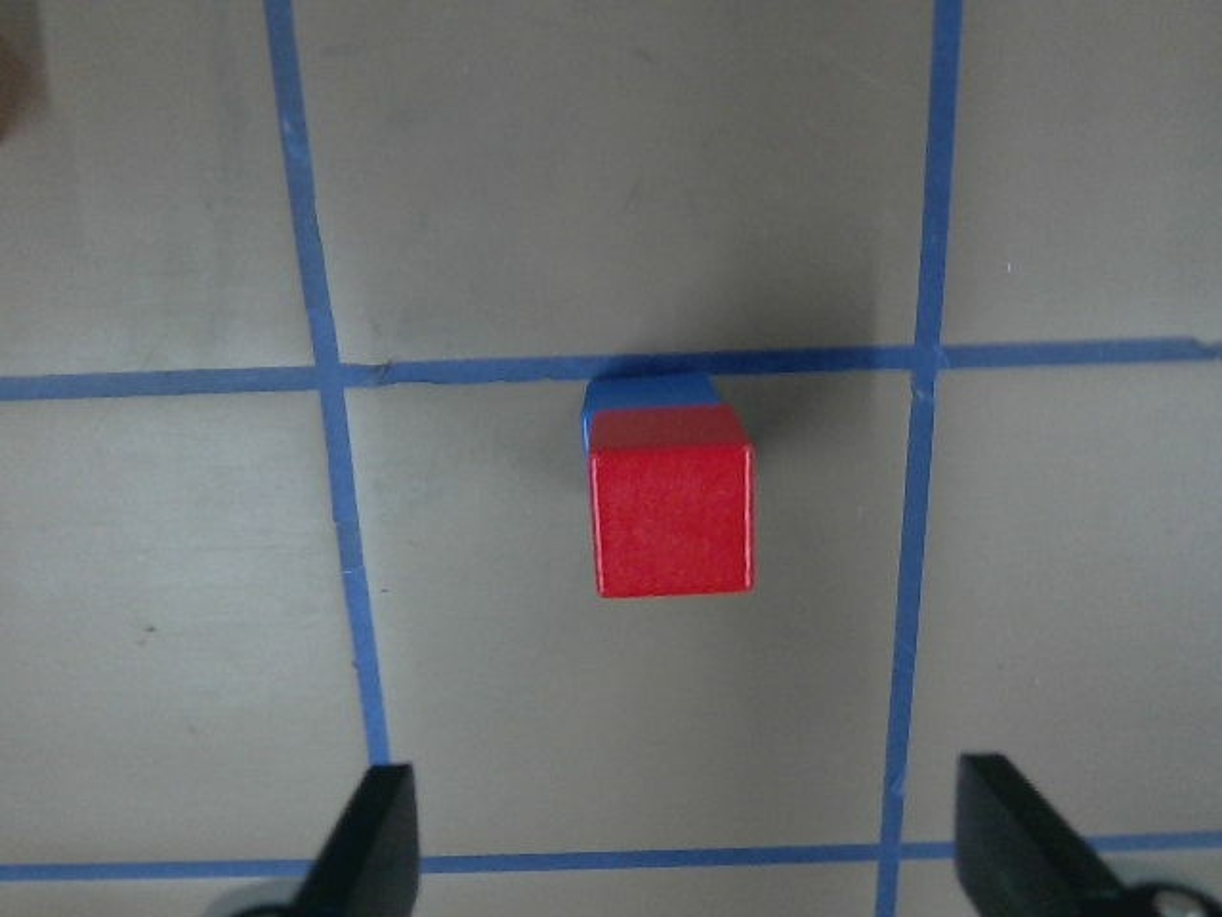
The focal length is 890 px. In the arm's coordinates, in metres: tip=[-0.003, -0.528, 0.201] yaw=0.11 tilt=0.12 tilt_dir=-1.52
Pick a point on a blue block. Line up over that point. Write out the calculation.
Blue block: pixel (680, 390)
Spot straight below the gripper: (656, 563)
Gap right in the picture ~ 0.012 m
Gap up in the picture ~ 0.043 m
Picture right, in the arm's axes = (cos(yaw), sin(yaw)) = (cos(0.11), sin(0.11)) = (0.994, 0.110)
Picture up, in the arm's axes = (-sin(yaw), cos(yaw)) = (-0.110, 0.994)
Move = gap right * picture right + gap up * picture up = 0.012 * (0.994, 0.110) + 0.043 * (-0.110, 0.994) = (0.007, 0.044) m
Target = tip + move = (-0.003, -0.528) + (0.007, 0.044) = (0.004, -0.484) m
Length of the move = sqrt(0.007**2 + 0.044**2) = 0.045 m
Lined up already (within 0.02 m)? 0.045 >= 0.02, so no
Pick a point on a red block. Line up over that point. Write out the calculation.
Red block: pixel (673, 469)
Spot straight below the gripper: (656, 563)
Gap right in the picture ~ 0.005 m
Gap up in the picture ~ 0.031 m
Picture right, in the arm's axes = (cos(yaw), sin(yaw)) = (cos(0.11), sin(0.11)) = (0.994, 0.110)
Picture up, in the arm's axes = (-sin(yaw), cos(yaw)) = (-0.110, 0.994)
Move = gap right * picture right + gap up * picture up = 0.005 * (0.994, 0.110) + 0.031 * (-0.110, 0.994) = (0.002, 0.031) m
Target = tip + move = (-0.003, -0.528) + (0.002, 0.031) = (-0.001, -0.497) m
Length of the move = sqrt(0.002**2 + 0.031**2) = 0.031 m
Lined up already (within 0.02 m)? 0.031 >= 0.02, so no
